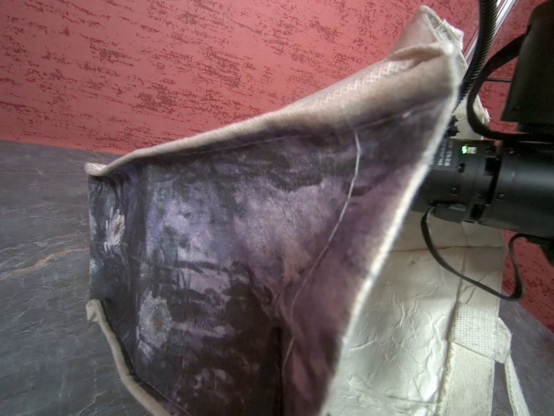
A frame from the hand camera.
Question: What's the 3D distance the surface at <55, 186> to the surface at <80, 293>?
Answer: 20.9 cm

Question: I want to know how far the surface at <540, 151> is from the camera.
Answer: 13.7 cm

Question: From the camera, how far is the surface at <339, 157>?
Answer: 7.0 cm

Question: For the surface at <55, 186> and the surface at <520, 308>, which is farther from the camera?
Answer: the surface at <520, 308>

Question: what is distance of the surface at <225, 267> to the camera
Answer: 12.0 cm

